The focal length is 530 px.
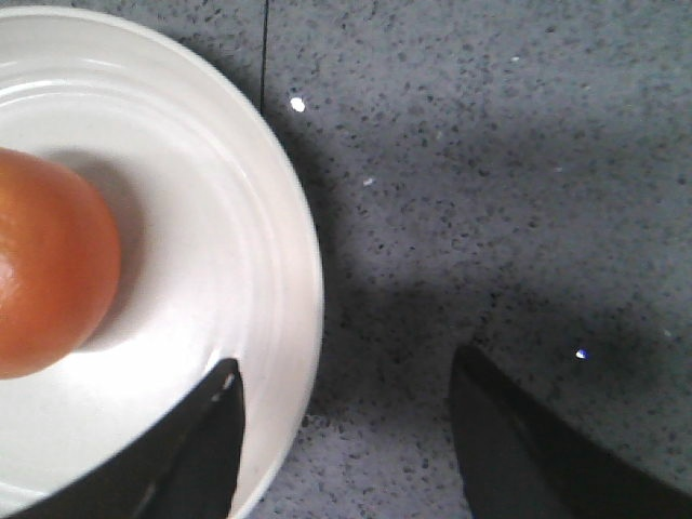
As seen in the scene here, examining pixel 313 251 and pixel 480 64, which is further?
pixel 480 64

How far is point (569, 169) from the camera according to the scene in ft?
0.644

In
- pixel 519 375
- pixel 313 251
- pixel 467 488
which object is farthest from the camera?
pixel 519 375

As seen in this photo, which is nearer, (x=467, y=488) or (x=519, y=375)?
(x=467, y=488)

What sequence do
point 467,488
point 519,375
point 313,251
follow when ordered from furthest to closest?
point 519,375, point 313,251, point 467,488

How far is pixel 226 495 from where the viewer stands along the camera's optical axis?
97mm

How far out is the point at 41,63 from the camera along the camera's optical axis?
197mm

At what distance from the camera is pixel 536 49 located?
201 mm

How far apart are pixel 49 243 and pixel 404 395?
4.95 inches

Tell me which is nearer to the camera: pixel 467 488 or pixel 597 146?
pixel 467 488

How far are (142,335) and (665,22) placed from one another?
0.744 feet

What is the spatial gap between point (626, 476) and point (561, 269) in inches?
5.30

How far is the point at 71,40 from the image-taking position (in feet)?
0.625

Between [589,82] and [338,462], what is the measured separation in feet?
0.546

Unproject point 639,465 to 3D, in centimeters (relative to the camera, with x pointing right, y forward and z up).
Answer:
(10.3, 18.7, -7.6)

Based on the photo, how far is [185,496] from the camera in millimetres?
75

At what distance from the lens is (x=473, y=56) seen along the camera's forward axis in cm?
20.2

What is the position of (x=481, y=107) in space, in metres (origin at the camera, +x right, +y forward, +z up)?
(0.052, 0.200, 0.052)

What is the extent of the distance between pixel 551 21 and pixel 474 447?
16.9 centimetres

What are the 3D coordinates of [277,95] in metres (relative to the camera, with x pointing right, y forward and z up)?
(-0.025, 0.205, 0.058)

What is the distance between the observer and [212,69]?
0.585 feet

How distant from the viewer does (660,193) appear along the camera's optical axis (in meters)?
0.194

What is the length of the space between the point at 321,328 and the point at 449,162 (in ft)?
0.261
